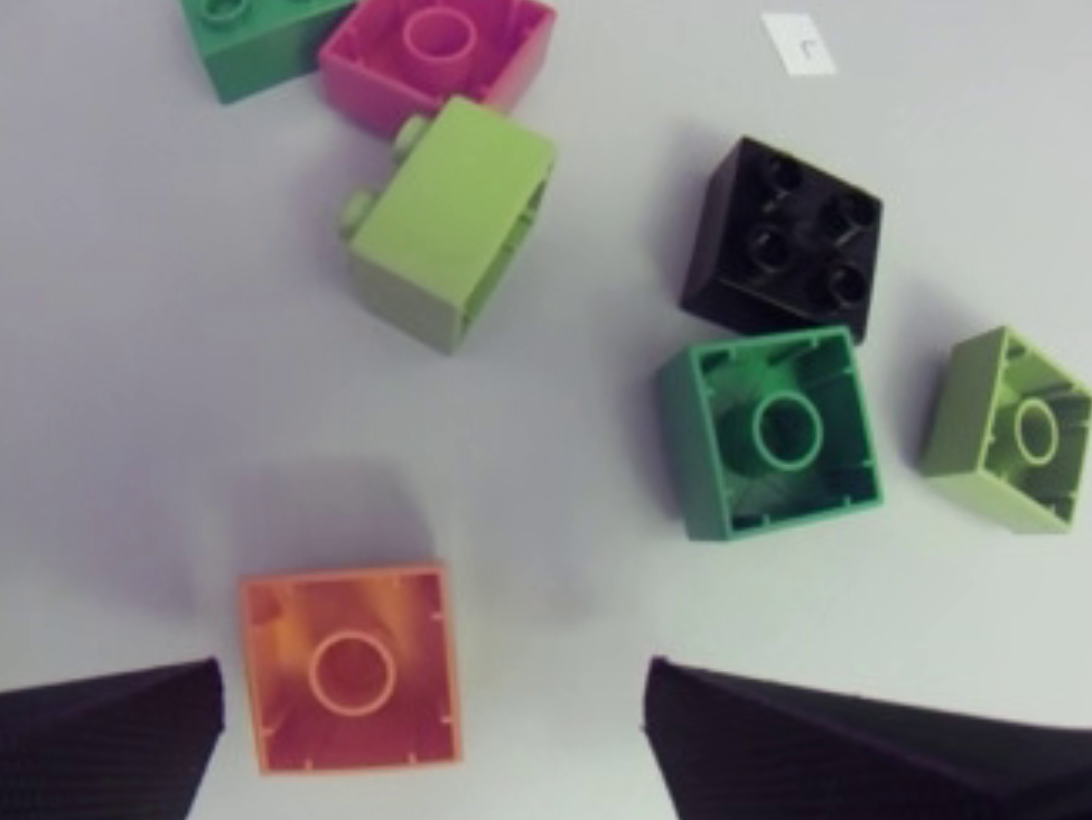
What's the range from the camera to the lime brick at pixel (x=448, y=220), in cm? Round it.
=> 11 cm
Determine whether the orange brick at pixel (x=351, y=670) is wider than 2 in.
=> no
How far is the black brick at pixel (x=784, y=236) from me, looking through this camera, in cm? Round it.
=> 12 cm
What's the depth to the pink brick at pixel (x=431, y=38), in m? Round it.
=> 0.12 m
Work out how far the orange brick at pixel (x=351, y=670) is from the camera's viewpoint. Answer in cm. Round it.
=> 12 cm
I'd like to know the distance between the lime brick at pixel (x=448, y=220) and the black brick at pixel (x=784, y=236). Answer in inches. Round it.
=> 2 in
